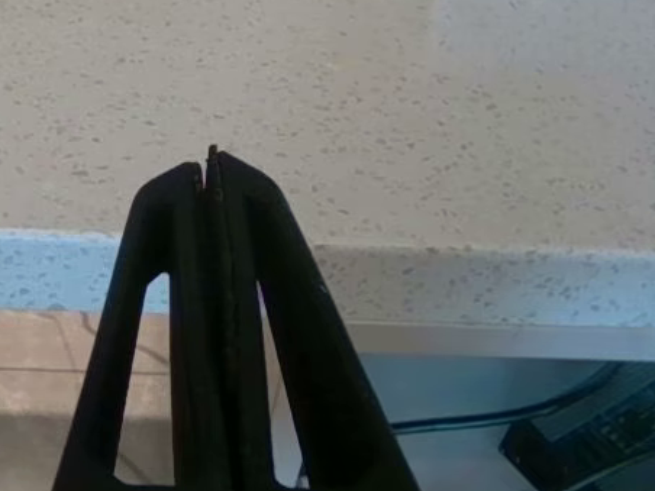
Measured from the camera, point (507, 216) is 14 inches away.
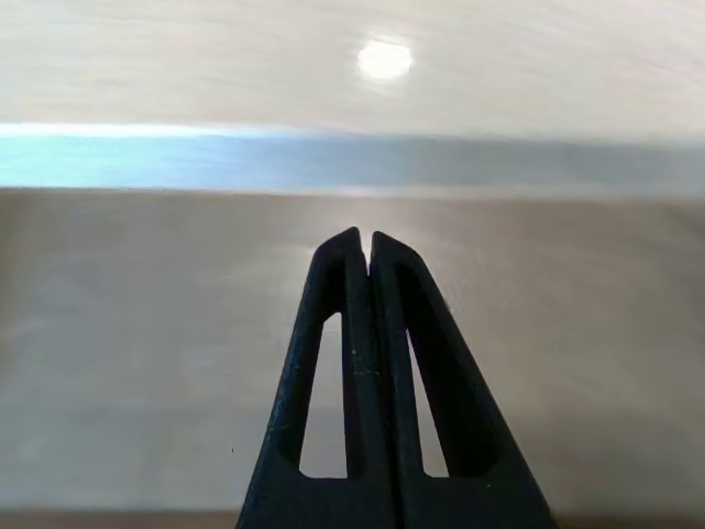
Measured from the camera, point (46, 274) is 45 inches away.
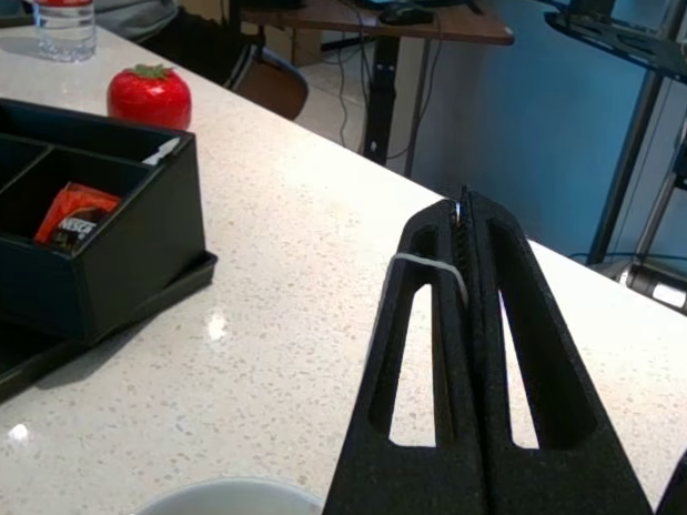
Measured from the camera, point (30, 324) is 17 inches away.
